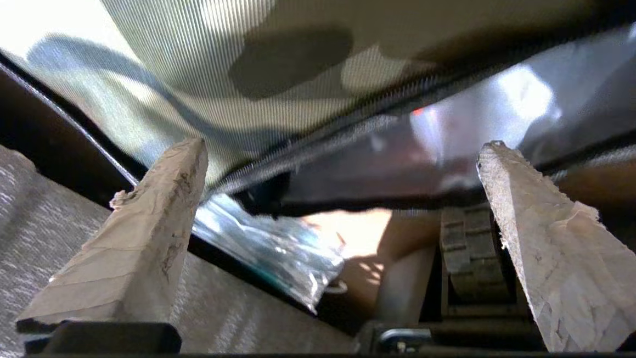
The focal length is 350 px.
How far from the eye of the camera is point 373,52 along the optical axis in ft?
0.379

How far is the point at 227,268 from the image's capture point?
625 mm

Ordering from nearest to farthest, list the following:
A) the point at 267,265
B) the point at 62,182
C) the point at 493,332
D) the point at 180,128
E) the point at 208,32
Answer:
the point at 208,32 → the point at 180,128 → the point at 493,332 → the point at 62,182 → the point at 267,265

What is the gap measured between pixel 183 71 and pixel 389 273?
1.631 feet

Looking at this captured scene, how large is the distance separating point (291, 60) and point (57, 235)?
1.535 ft

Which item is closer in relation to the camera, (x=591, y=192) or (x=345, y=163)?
(x=345, y=163)

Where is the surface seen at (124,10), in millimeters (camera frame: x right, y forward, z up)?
(-66, 118, 58)

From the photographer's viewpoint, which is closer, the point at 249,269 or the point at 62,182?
the point at 62,182

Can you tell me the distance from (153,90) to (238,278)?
0.539 m

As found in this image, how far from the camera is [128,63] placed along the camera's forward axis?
0.137 m

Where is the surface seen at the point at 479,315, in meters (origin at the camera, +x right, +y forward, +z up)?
(0.150, 0.330, -0.128)

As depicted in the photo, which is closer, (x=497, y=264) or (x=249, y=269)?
(x=497, y=264)

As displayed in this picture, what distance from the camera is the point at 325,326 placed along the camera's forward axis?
0.758 metres

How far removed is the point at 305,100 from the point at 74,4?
0.087 metres

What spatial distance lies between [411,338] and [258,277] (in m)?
0.363

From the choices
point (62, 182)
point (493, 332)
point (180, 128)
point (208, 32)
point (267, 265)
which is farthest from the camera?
point (267, 265)

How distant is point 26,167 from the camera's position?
1.390 ft

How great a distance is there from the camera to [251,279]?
2.137ft

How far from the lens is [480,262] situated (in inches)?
13.68

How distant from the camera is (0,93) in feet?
1.423

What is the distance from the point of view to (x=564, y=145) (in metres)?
0.130

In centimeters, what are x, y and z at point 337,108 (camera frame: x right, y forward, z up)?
(0.7, 13.5, 2.7)
